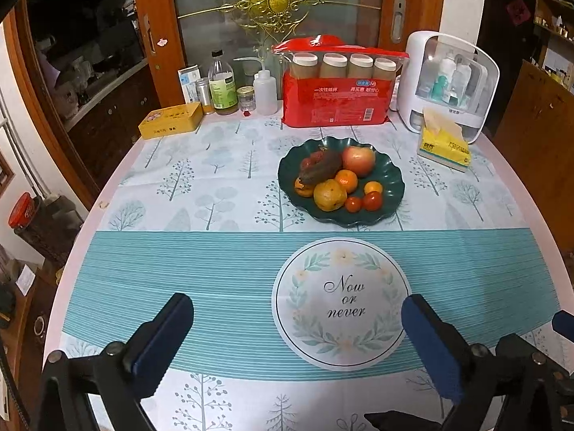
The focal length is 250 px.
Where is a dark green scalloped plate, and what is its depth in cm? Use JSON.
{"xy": [387, 173], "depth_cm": 47.3}
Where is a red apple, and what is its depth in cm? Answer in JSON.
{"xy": [357, 158], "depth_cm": 43.3}
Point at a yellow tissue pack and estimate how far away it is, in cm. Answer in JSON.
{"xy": [442, 143], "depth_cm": 48.6}
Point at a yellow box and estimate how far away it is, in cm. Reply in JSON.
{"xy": [175, 119], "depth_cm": 58.4}
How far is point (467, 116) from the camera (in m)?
0.50
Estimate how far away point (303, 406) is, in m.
0.24
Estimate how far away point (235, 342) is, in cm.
29.6
